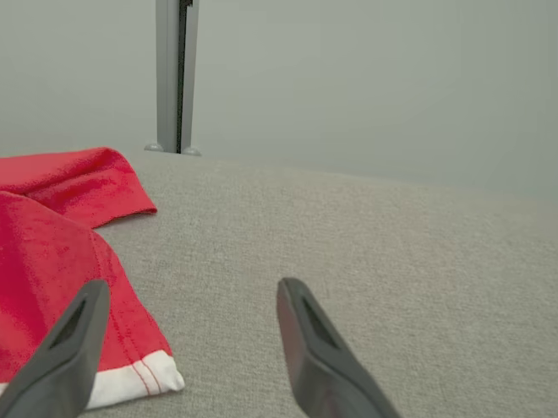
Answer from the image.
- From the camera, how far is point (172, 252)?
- Approximately 26.7 cm.
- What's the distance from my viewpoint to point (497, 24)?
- Depth: 71.3 cm.
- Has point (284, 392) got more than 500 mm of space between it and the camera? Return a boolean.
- false
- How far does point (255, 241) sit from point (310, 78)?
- roughly 50.6 cm
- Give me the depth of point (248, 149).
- It's roughly 79.6 cm from the lens.
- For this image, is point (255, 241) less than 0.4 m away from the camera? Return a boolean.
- true
